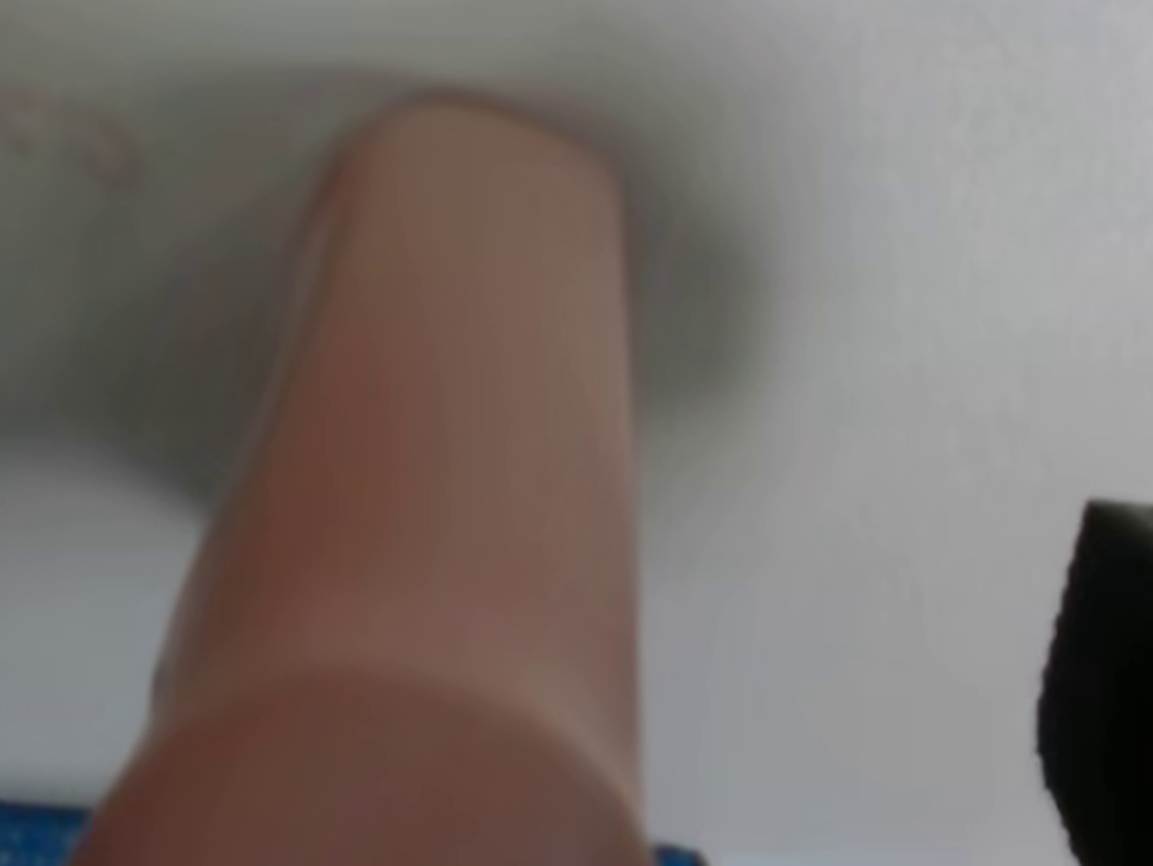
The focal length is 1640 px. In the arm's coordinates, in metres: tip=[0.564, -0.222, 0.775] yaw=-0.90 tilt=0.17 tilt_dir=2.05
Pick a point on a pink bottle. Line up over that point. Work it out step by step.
Pink bottle: at (425, 494)
Where the gripper would land: (478, 351)
Offset right in the image: about 0.002 m
Offset up in the image: about 0.020 m (measured in the arm's xy plane; from this camera angle, the point appears below the landing spot)
Image right, in the arm's axes = (cos(yaw), sin(yaw)) = (cos(-0.90), sin(-0.90)) = (0.622, -0.783)
Image up, in the arm's axes = (-sin(yaw), cos(yaw)) = (0.783, 0.622)
Move = offset right * image right + offset up * image up = 0.002 * (0.622, -0.783) + 0.020 * (0.783, 0.622) = (0.017, 0.011) m
Target = tip + move = (0.564, -0.222) + (0.017, 0.011) = (0.581, -0.211) m
Length of the move = sqrt(0.017^2 + 0.011^2) = 0.02025 m
Lined up already (within 0.02 m)? 0.02025 >= 0.02, so no
